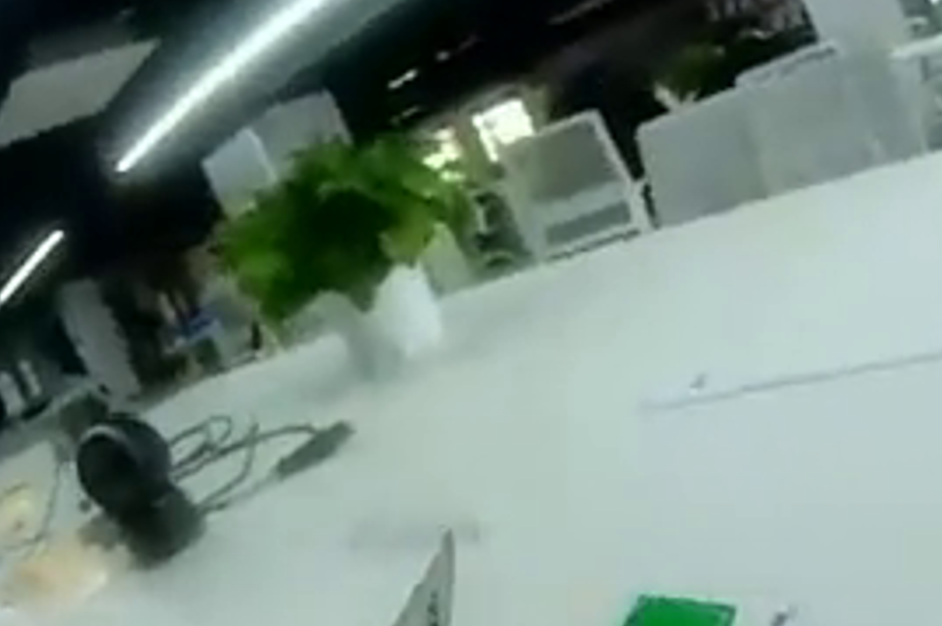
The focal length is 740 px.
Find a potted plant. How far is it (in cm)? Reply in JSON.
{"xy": [341, 229], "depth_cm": 88.7}
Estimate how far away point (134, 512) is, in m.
0.65
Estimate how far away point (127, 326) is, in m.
5.05
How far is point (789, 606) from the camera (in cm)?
22.6
